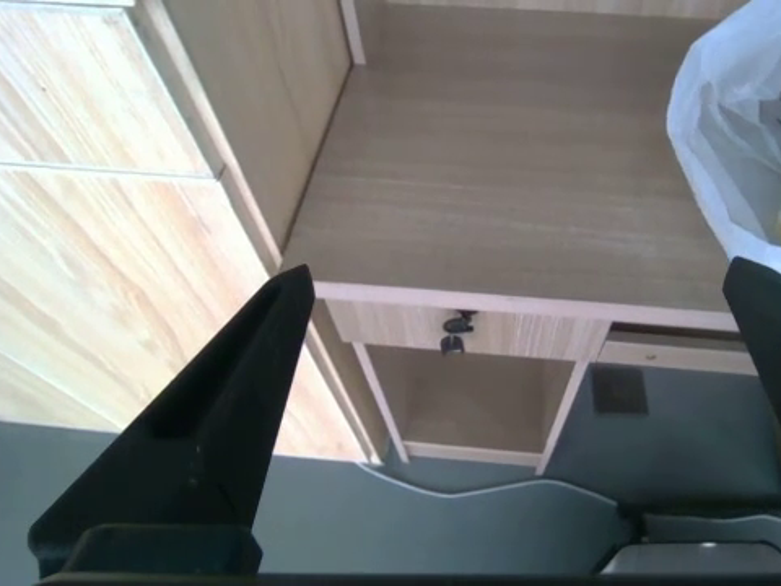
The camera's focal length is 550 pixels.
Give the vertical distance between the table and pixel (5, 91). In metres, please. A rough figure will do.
0.17

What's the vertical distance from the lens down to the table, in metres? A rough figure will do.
0.40

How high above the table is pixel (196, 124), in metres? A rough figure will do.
0.15

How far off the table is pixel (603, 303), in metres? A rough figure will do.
0.00

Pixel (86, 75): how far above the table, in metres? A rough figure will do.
0.19

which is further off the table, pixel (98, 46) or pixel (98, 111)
pixel (98, 46)

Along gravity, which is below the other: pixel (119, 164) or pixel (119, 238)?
pixel (119, 238)

